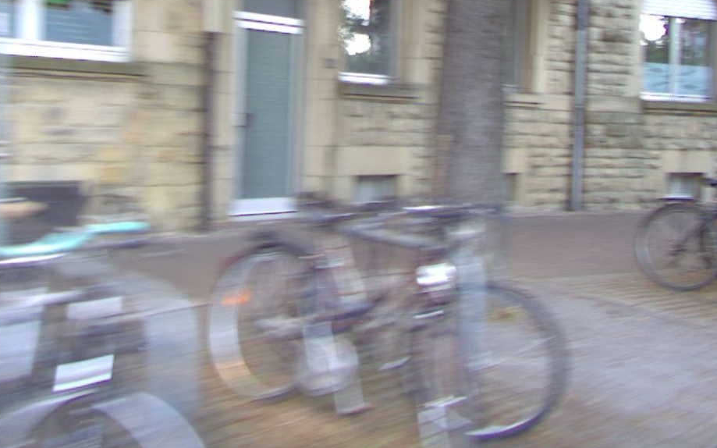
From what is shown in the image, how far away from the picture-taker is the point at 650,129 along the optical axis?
488 inches

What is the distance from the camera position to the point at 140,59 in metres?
7.17

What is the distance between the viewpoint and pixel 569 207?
12.1m

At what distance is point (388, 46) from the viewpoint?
10.4 m

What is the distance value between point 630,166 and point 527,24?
265 cm

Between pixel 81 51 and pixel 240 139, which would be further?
pixel 240 139

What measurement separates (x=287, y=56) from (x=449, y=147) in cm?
389

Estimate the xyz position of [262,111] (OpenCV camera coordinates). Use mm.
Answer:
(-1111, -1241, 8795)

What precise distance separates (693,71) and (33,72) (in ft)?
34.9

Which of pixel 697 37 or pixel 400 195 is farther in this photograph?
pixel 697 37

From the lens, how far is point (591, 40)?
38.7ft

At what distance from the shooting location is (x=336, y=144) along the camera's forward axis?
9.25 metres

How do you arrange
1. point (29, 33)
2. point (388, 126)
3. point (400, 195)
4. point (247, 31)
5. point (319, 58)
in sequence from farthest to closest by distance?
point (388, 126) > point (319, 58) > point (247, 31) > point (29, 33) > point (400, 195)

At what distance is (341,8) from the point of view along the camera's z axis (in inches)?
359

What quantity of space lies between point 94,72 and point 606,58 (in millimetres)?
8023

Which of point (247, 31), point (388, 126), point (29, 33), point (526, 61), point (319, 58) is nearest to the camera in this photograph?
point (29, 33)

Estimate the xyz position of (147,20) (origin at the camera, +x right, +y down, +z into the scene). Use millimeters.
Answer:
(-2088, -1930, 7324)

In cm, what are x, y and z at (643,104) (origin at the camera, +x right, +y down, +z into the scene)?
(426, -178, 1229)

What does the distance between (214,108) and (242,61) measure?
81 centimetres

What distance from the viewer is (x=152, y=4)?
7.31 metres

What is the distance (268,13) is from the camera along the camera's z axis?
341 inches

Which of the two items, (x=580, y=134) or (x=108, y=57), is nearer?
(x=108, y=57)

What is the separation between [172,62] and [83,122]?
1.15 metres
